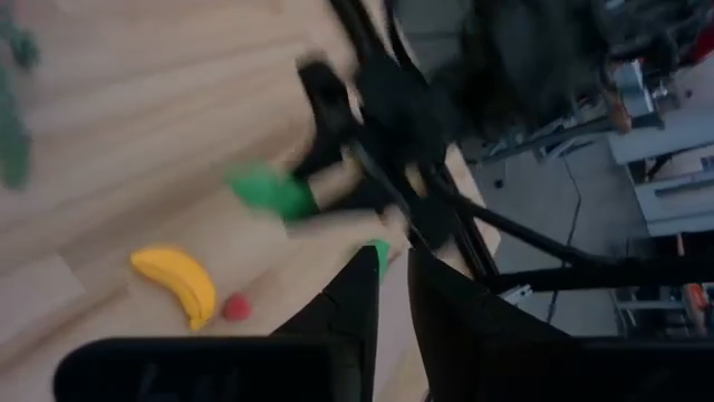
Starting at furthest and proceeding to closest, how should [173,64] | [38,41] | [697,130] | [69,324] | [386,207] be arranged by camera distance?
[697,130] → [173,64] → [38,41] → [69,324] → [386,207]

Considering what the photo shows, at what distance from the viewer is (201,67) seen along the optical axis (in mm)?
439

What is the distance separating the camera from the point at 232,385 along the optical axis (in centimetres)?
3.6

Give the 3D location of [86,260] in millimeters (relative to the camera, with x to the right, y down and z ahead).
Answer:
(-243, 50, 318)

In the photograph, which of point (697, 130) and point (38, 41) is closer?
point (38, 41)

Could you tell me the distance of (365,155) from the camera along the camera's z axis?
11.06 inches

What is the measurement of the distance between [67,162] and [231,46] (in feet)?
0.81

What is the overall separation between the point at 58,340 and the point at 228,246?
0.17 metres

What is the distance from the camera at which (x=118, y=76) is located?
0.37 meters

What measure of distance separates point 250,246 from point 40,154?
8.35 inches

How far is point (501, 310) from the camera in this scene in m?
0.07

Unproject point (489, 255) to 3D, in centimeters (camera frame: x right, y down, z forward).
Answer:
(29.4, 11.4, 81.8)

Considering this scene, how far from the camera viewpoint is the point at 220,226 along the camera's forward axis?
412 mm

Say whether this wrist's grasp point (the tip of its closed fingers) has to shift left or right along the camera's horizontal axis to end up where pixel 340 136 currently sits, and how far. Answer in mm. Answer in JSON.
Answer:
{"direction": "left", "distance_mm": 25}

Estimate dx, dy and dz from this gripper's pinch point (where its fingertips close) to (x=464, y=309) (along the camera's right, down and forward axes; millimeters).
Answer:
(9, 0, -43)

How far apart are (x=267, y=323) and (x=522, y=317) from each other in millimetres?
406

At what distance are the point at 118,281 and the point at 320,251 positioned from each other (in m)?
0.24

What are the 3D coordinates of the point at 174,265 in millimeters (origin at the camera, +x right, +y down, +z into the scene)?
(-176, 57, 341)

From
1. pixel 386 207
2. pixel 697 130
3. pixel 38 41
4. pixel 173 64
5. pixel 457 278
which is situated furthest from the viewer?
pixel 697 130

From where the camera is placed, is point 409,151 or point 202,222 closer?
point 409,151

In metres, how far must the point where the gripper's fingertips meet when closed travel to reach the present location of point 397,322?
0.49

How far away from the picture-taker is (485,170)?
2.76 meters

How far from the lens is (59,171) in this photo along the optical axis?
31.9 centimetres

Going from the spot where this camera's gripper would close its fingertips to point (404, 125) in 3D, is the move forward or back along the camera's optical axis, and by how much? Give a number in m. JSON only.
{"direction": "forward", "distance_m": 0.152}

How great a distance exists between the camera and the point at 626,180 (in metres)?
5.61

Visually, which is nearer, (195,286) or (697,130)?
(195,286)

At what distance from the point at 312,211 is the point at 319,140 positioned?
0.06 metres
